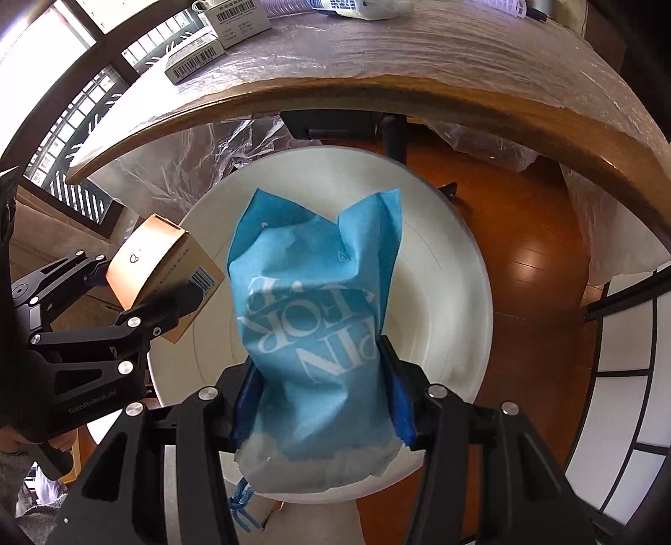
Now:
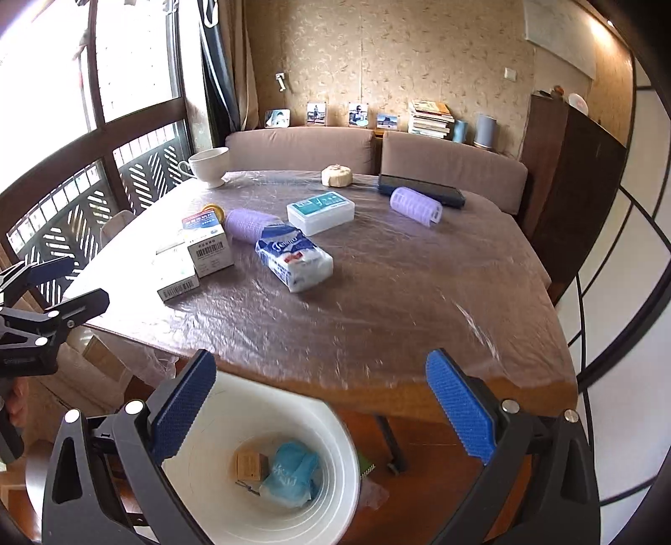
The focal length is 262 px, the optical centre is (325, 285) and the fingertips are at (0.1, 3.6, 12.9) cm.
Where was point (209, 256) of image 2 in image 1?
[236, 19]
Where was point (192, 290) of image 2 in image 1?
[215, 59]
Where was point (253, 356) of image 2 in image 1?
[309, 66]
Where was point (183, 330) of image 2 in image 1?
[197, 87]
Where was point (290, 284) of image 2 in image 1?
[359, 7]
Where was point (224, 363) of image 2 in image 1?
[258, 84]
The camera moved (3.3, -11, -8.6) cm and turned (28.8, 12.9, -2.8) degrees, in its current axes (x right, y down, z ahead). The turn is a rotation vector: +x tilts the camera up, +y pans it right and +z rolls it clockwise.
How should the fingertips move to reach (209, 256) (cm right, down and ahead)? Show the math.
Same point in image 1: (236, 19)
Lens distortion: too large to triangulate
Depth by eye ≈ 27.7 cm
Right of the camera ≈ -13.2 cm
Down from the camera ≈ -3.3 cm
Offset = (right, down, depth) - fingertips = (-13.2, -3.3, 27.7) - (0.1, 3.6, 12.9) = (-13.3, -6.9, 14.8) cm
Between the fingers? no
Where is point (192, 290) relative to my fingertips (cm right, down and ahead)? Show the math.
Same point in image 1: (215, 59)
Lens distortion: too large to triangulate
Depth by eye ≈ 27.3 cm
Right of the camera ≈ -15.2 cm
Down from the camera ≈ 0.5 cm
Offset = (right, down, depth) - fingertips = (-15.2, 0.5, 27.3) - (0.1, 3.6, 12.9) = (-15.3, -3.1, 14.4) cm
Between the fingers? no
